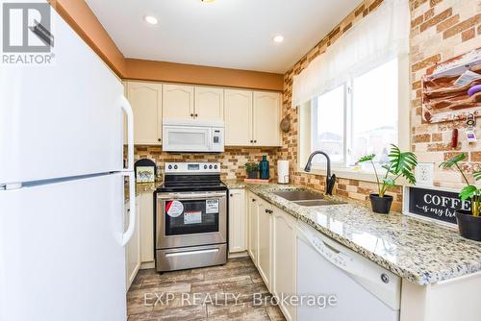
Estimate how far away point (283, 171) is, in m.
2.60
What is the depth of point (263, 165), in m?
2.91
